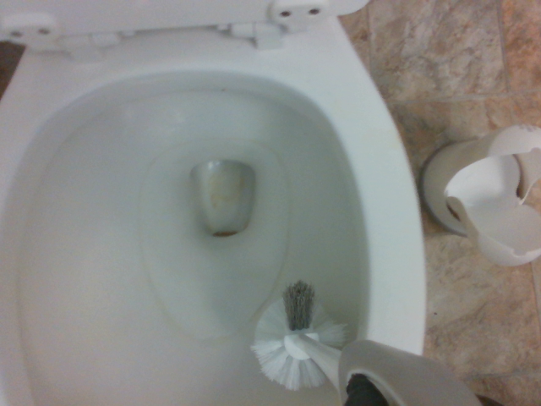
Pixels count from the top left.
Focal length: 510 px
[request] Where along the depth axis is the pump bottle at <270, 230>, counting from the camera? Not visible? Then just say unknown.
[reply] unknown
